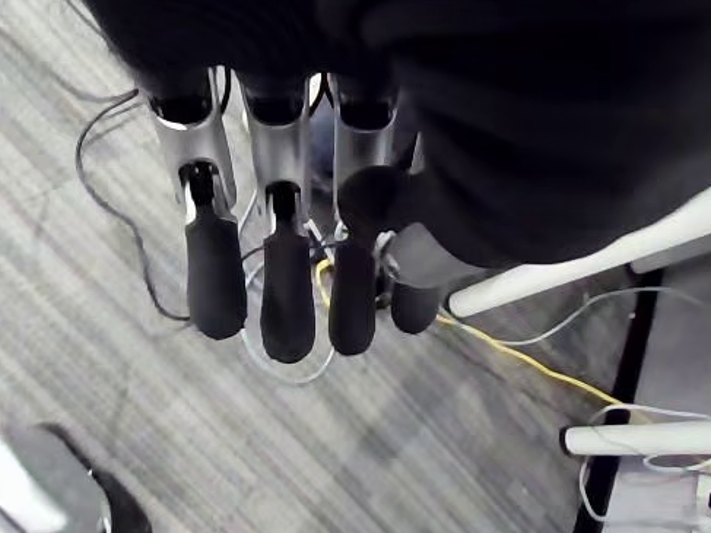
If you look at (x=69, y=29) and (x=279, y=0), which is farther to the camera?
(x=69, y=29)

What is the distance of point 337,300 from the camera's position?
131 millimetres

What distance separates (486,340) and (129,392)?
631 millimetres

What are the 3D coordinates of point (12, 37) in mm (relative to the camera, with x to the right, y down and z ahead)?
(-470, -314, 593)

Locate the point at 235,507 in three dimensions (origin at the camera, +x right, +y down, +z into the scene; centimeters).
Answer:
(-15.9, 31.9, 58.7)

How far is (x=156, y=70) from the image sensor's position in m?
0.084

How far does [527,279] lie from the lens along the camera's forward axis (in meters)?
0.775

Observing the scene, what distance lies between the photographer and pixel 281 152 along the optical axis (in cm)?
12.4

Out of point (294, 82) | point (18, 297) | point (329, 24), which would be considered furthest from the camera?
point (18, 297)

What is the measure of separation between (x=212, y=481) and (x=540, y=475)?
1.975 ft

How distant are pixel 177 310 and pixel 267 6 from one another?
60.6cm

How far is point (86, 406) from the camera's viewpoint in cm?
53.4

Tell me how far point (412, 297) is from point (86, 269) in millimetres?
577

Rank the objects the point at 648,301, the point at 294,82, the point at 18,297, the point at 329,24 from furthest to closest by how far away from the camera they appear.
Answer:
1. the point at 648,301
2. the point at 18,297
3. the point at 294,82
4. the point at 329,24

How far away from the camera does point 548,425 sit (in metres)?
0.895

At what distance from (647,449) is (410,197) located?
3.125 ft

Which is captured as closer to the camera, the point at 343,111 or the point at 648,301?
the point at 343,111

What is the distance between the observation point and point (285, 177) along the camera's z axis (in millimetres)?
127

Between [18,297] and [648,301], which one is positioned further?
[648,301]

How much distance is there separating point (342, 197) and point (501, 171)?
5.4 centimetres

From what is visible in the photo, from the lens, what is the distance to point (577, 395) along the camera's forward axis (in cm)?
98.1

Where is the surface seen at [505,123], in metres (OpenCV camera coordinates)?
(0.020, -0.019, 0.061)

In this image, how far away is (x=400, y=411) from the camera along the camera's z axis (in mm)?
736
